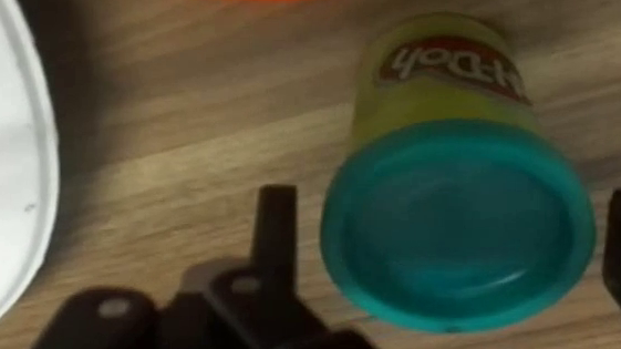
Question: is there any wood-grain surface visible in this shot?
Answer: Yes, the background is a wood-grain surface.

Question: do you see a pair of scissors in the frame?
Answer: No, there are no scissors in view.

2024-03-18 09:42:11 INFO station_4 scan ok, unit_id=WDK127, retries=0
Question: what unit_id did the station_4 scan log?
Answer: WDK127

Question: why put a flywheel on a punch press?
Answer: It stores rotational energy between strokes and releases it during the punch, so a smaller motor can do the job.

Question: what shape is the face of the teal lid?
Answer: Round, like a disc

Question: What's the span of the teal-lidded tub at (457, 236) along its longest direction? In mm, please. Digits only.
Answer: 65

